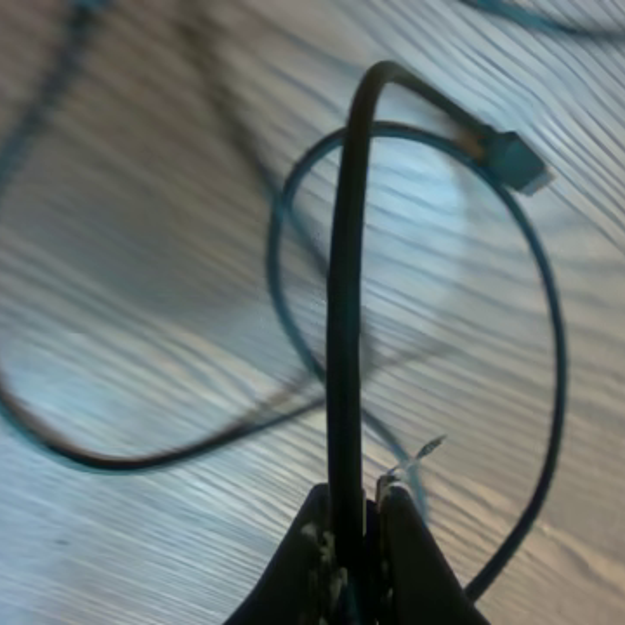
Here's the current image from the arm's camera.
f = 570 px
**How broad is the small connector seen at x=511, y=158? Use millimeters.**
16mm

